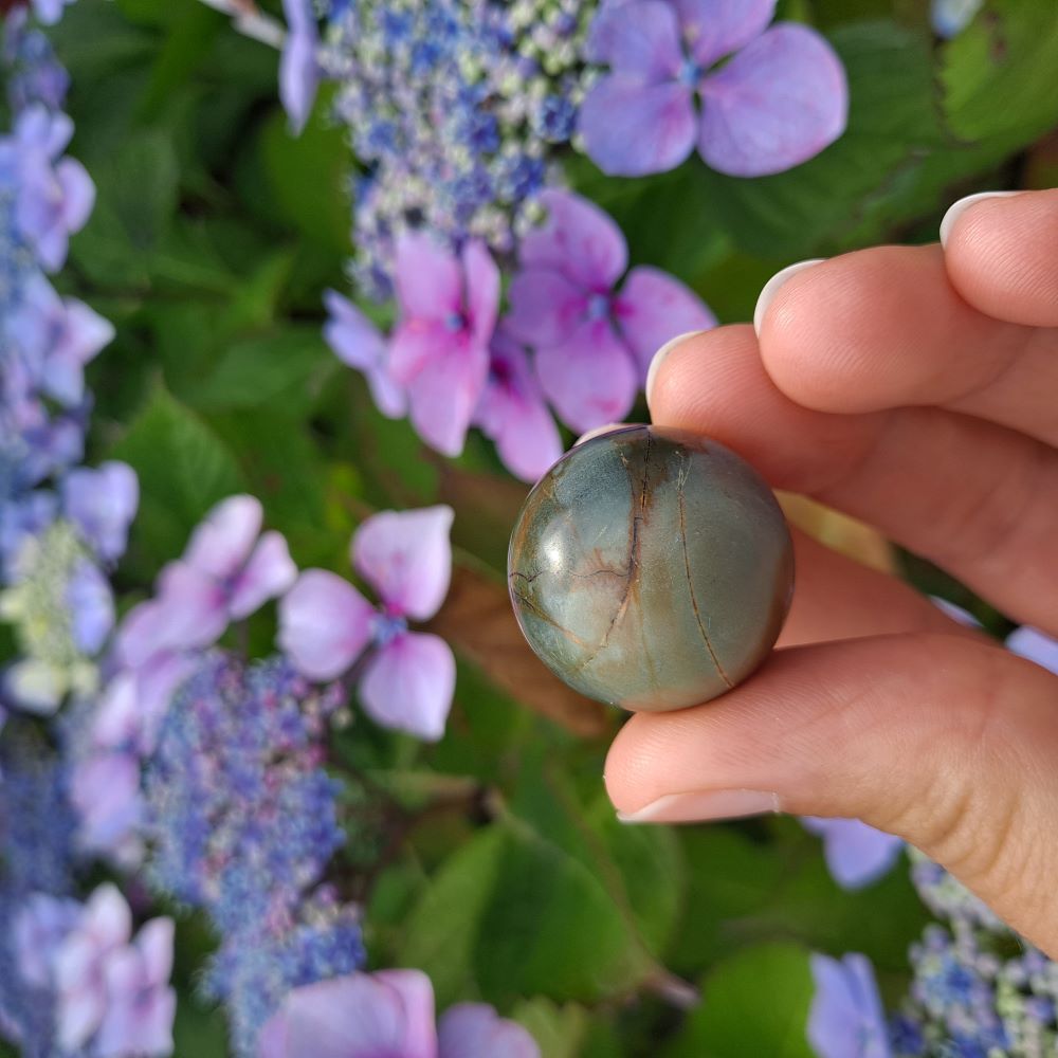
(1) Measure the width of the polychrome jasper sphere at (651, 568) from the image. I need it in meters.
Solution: 0.028 m
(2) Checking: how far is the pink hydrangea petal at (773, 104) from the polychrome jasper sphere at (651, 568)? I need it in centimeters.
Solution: 6.3 cm
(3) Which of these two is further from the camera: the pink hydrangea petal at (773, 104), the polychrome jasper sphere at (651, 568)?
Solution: The pink hydrangea petal
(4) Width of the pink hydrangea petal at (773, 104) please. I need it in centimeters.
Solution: 1.9 cm
